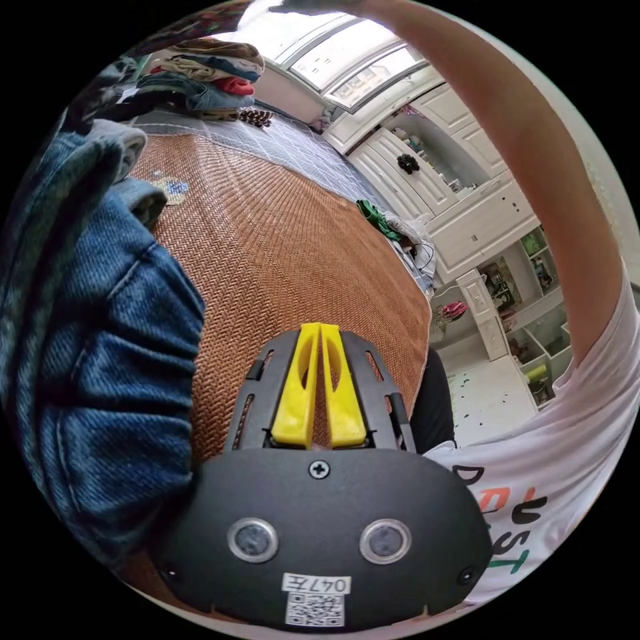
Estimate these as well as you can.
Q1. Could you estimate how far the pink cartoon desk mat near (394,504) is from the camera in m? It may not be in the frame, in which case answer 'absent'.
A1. absent

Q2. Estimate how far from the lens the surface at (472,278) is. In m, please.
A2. 1.712

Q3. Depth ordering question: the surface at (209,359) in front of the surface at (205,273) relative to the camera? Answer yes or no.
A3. yes

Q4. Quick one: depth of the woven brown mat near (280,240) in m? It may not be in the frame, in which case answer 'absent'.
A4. 0.350

